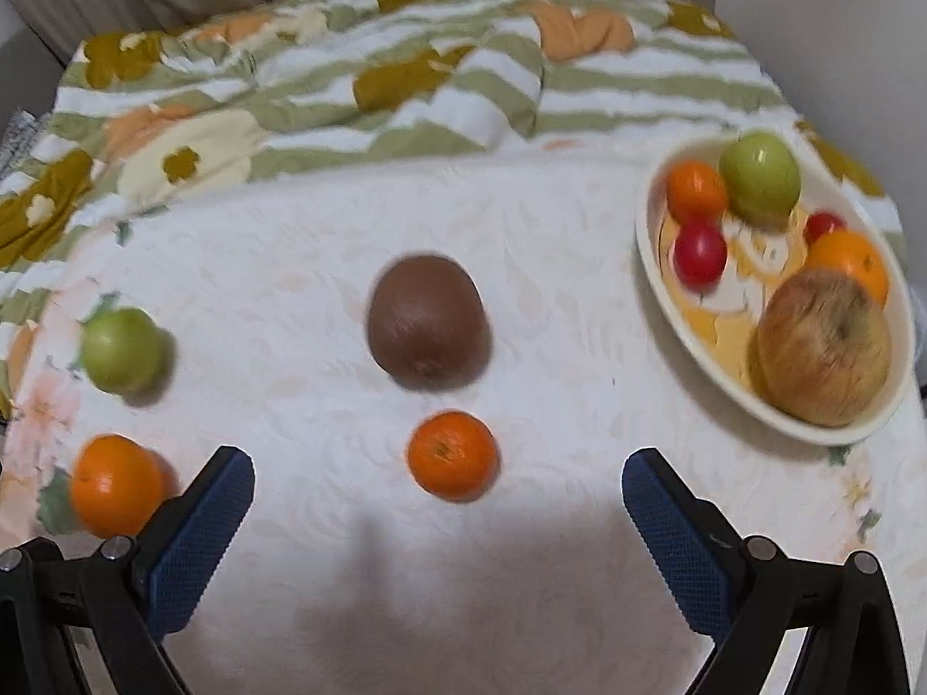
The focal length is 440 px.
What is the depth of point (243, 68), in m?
0.705
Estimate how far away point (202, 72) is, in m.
0.709
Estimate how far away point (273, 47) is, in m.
0.698
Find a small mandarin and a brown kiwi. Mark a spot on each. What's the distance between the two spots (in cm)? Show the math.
Small mandarin: at (453, 454), depth ≈ 16.3 cm
Brown kiwi: at (426, 320), depth ≈ 18.2 cm
Offset in the image plane ≈ 5.2 cm
Depth offset = 18.2 - 16.3 = 1.9 cm
Total distance = sqrt(offset in the image plane^2 + depth offset^2) = sqrt(5.2^2 + 1.9^2) = 5.5 cm
